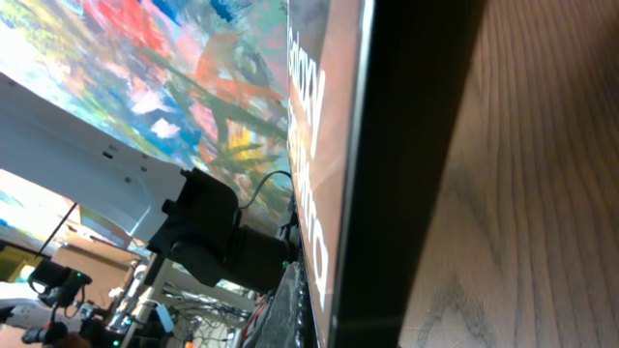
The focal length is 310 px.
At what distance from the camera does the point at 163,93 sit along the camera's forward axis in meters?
1.073

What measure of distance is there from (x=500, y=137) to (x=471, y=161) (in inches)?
1.02

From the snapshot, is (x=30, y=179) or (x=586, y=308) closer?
(x=586, y=308)

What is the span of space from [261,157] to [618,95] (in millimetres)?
1121

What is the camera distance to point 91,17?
35.25 inches

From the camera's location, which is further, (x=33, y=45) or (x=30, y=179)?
(x=33, y=45)

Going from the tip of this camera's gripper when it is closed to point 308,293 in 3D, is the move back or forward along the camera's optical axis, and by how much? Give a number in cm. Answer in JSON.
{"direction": "back", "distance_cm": 1.7}

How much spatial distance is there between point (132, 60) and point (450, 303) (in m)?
1.109

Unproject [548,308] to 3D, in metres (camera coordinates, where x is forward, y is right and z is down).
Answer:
(0.153, 0.119, 0.067)

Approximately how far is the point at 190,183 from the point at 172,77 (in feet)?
2.726

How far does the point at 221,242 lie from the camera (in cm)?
30.4

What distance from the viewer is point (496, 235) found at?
19.4cm

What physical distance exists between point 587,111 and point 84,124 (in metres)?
0.374

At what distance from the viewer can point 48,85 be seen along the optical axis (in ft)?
3.919

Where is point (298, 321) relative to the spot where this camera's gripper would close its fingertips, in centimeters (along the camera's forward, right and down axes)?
(-3.0, -0.2, -0.4)

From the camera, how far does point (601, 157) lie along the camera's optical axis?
0.166 metres

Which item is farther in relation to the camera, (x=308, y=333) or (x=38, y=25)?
(x=38, y=25)

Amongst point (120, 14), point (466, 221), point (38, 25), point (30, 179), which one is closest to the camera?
point (466, 221)

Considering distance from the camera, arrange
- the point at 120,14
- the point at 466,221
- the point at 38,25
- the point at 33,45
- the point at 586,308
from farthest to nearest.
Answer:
the point at 33,45 > the point at 38,25 > the point at 120,14 > the point at 466,221 > the point at 586,308

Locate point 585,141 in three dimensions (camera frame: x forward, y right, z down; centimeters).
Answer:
(17.5, 15.7, -1.8)

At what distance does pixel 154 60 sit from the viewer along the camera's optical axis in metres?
0.967

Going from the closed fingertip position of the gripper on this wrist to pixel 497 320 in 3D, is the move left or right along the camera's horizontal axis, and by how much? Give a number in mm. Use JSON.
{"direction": "right", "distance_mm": 105}

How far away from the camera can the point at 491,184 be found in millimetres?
215

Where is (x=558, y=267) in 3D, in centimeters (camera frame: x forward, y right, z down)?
(15.8, 12.8, 4.8)

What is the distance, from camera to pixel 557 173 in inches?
7.11

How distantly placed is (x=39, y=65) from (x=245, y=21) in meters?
0.872

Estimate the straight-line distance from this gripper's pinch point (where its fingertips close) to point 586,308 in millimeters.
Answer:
138
